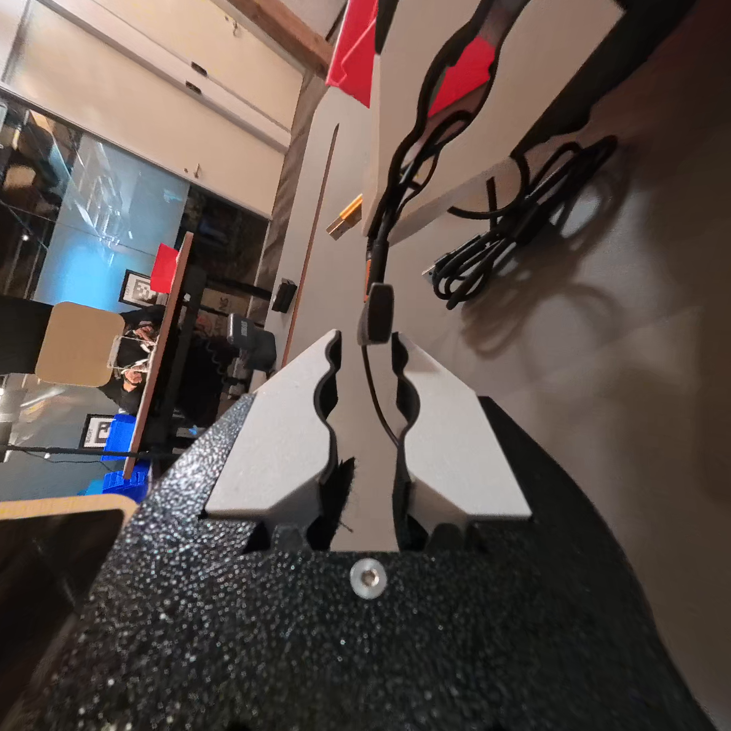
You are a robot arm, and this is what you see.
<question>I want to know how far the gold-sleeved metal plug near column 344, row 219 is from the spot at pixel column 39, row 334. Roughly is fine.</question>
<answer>164 cm</answer>
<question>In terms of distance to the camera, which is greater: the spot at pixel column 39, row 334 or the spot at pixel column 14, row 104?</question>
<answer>the spot at pixel column 14, row 104</answer>
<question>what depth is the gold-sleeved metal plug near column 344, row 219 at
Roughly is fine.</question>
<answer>19 cm</answer>
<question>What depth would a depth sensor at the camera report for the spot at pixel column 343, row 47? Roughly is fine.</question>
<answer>31 cm</answer>
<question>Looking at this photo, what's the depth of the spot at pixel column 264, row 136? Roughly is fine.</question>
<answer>385 cm</answer>
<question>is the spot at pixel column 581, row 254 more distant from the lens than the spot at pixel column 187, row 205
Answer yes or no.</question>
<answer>no</answer>
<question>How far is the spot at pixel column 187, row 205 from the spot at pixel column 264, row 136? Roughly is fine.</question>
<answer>135 cm</answer>
